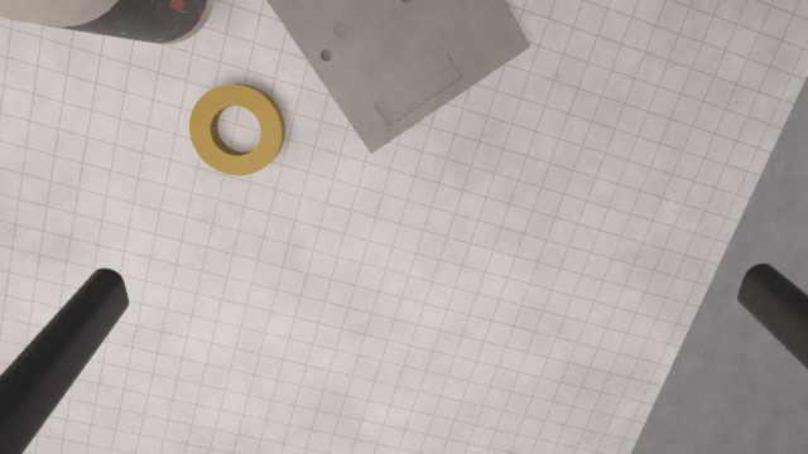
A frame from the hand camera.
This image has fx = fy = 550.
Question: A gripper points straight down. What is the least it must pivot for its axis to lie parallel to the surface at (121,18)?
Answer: 0 deg

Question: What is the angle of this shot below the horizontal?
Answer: 74 deg

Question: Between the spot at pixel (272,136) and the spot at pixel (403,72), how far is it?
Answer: 0.095 meters

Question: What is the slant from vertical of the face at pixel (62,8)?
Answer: 25 deg

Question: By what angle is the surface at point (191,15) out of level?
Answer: 90 deg

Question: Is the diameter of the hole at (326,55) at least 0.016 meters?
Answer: no

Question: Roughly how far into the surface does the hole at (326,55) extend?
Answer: 0.008 meters

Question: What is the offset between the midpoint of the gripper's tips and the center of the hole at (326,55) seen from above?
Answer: 0.061 meters

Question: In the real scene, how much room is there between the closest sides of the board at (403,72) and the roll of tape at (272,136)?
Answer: 0.034 meters

